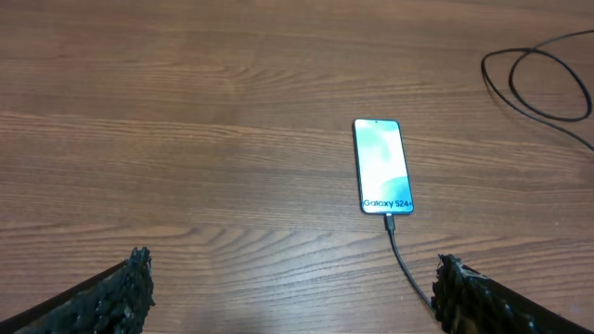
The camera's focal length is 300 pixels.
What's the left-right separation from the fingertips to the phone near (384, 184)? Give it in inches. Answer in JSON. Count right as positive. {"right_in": 5.0}
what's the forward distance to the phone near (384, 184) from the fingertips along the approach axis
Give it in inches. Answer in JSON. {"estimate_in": 12.3}
